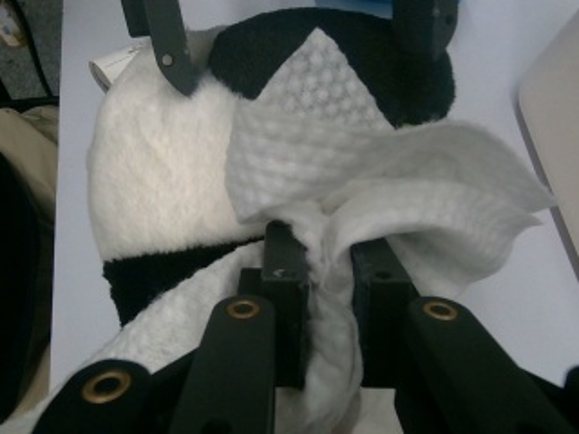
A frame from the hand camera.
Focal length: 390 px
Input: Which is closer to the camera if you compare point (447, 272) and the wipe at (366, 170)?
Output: The wipe at (366, 170).
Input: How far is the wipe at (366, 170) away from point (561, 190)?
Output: Roughly 8.4 inches.
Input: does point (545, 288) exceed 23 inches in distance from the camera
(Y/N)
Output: N.
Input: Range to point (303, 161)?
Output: Roughly 3.5 inches.
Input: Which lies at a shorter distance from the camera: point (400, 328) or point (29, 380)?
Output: Point (400, 328).
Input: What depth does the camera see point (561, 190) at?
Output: Roughly 9.6 inches.
